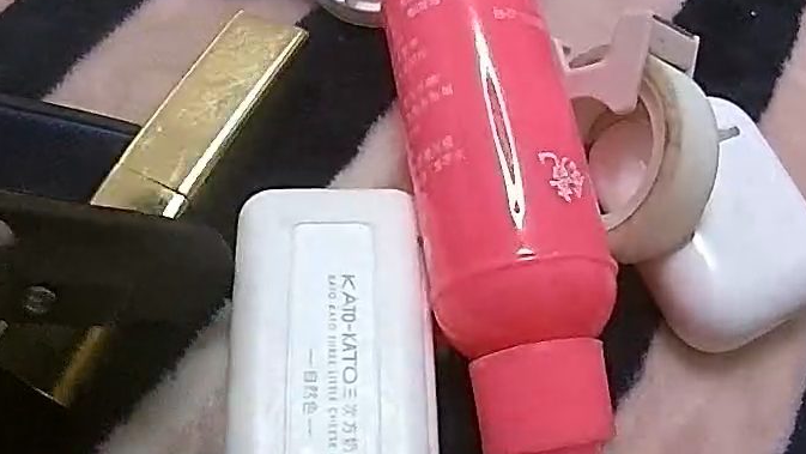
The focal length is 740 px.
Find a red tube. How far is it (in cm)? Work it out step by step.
Location: (497, 164)
Opposite edges: (427, 266), (605, 236)
Apparent size = √((605 − 427)² + (266 − 236)²) = 181 px
Actual size ≈ 3.0 cm
Depth = focal length × actual size / apparent size = 740 × 3.0 / 181 = 12.3 cm
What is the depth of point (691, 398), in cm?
12.8
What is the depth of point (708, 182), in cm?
11.7
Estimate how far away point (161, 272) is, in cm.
11.6
